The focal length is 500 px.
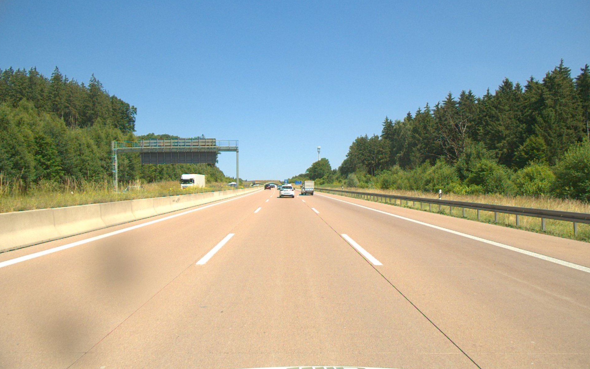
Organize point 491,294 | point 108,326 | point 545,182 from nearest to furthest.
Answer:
1. point 108,326
2. point 491,294
3. point 545,182

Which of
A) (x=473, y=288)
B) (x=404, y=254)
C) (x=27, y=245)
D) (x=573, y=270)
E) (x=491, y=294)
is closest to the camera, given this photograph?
(x=491, y=294)

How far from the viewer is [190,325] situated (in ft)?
17.9

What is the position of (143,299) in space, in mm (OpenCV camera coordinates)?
(-2026, 1471, 6712)

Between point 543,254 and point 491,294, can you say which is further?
point 543,254

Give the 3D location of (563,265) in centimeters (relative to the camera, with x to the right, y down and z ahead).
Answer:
(525, 151, 971)

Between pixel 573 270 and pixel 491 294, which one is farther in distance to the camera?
pixel 573 270

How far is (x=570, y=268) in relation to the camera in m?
9.41

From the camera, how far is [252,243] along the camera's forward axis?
1299 cm

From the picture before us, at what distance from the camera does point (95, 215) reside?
16.8m

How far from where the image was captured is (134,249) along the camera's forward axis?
1182 centimetres

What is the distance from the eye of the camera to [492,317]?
584 centimetres

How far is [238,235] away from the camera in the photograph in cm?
1502

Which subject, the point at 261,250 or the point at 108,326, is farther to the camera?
the point at 261,250

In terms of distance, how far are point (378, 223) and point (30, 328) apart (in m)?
15.6

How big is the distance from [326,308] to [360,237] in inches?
344

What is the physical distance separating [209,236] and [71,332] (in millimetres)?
9508

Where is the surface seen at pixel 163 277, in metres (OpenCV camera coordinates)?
(-2.20, 1.48, 8.37)

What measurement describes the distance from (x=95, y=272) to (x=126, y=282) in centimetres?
127

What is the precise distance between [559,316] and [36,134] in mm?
85304

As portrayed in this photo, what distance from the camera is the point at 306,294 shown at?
705 cm

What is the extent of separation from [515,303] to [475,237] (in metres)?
8.75

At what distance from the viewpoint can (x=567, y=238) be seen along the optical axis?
584 inches
